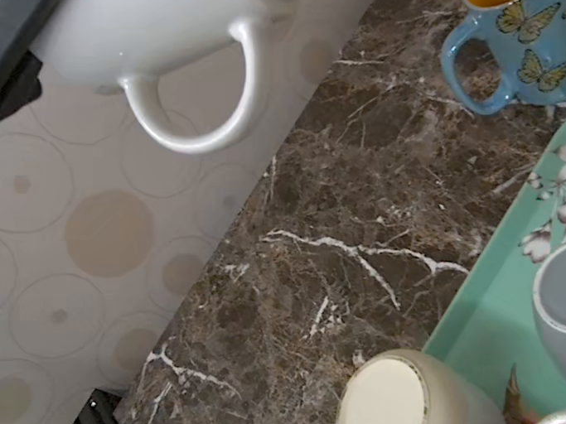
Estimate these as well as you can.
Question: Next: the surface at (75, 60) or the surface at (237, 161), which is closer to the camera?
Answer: surface at (75, 60)

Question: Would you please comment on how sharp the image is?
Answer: The image is a little soft, but the main objects are still easy to make out.

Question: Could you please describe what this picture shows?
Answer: It shows several mugs or cups and a green tray around a brown marble-patterned surface, beside a pale surface with a circle pattern.

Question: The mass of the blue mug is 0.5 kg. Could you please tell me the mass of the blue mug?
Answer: 0.5 kg

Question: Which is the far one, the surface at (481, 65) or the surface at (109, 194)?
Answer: surface at (109, 194)

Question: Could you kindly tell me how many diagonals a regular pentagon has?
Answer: A regular pentagon has five diagonals.

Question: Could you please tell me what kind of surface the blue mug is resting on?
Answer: A brown marble-patterned surface

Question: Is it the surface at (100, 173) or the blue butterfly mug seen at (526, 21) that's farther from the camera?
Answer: surface at (100, 173)

